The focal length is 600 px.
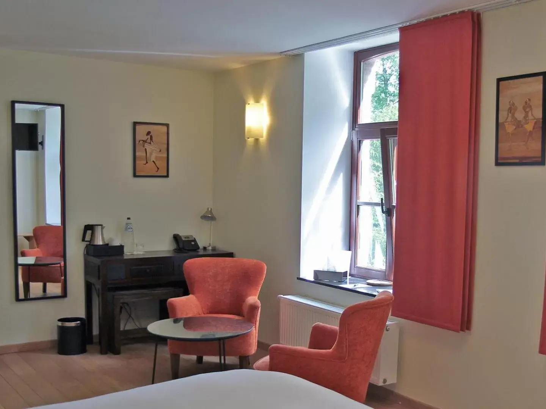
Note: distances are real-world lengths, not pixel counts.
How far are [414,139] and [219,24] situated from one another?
1.48 m

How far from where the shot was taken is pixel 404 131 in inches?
151

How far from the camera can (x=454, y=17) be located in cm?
350

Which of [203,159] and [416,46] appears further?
[203,159]

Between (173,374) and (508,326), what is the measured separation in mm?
2277

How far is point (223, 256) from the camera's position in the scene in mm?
5482

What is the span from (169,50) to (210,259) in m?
1.72

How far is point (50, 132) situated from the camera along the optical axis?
5.02 meters

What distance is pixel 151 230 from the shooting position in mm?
5578

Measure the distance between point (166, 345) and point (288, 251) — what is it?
56.6 inches

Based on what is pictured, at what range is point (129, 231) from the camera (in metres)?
5.37

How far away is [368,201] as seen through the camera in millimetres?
4659

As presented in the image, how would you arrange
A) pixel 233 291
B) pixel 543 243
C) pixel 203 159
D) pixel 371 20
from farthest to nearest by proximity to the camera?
pixel 203 159
pixel 233 291
pixel 371 20
pixel 543 243

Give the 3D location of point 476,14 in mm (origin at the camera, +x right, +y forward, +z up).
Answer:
(1174, 3452, 1095)

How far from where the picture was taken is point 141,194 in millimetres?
5519

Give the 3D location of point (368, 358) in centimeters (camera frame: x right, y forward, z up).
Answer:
(51, 320, -83)

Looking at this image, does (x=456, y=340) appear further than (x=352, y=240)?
No

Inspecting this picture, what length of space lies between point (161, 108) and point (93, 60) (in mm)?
740

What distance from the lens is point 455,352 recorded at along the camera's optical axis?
362 centimetres

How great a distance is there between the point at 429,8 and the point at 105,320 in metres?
3.41

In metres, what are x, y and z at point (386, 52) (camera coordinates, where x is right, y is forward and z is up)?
(0.85, 4.46, 1.14)

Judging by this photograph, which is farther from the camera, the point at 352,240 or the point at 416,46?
the point at 352,240

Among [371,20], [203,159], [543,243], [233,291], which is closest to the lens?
[543,243]
